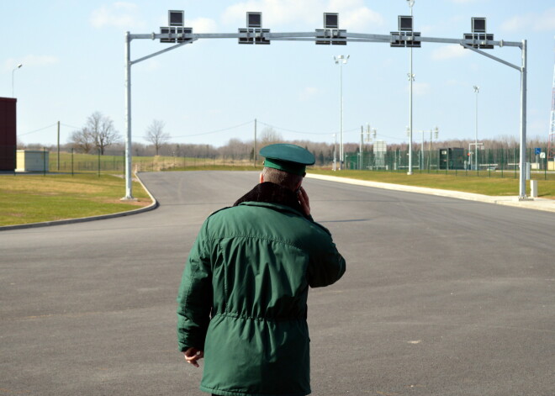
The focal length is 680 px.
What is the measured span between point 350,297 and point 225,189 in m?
31.2

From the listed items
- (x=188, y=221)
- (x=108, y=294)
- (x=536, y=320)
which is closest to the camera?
(x=536, y=320)

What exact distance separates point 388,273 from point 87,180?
41469mm

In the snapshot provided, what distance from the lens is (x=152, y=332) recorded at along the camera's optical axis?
7133mm

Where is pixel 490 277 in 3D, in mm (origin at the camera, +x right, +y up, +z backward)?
(3338, -1238, -10672)

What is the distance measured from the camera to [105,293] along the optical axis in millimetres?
9305

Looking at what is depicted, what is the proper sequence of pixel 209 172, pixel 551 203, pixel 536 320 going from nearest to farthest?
pixel 536 320, pixel 551 203, pixel 209 172

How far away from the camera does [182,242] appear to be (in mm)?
15398

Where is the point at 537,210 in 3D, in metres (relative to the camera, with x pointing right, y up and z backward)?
(9.73, -0.47, -25.48)

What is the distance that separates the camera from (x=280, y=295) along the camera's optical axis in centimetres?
308

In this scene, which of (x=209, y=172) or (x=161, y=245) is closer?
(x=161, y=245)

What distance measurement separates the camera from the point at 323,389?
5.29 metres

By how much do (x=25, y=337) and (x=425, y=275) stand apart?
6.30m

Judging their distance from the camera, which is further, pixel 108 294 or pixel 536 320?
pixel 108 294

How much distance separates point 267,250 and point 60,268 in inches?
358

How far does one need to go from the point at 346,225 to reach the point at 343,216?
3137 mm

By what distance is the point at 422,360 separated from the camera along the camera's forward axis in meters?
6.09

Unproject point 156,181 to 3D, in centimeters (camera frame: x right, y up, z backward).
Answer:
(-913, 127, -5156)

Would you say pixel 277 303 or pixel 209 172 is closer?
pixel 277 303

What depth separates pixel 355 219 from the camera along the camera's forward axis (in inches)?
849

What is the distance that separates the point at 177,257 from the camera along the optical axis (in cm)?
1291

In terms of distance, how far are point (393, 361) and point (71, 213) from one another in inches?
757

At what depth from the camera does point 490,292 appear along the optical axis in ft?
30.9
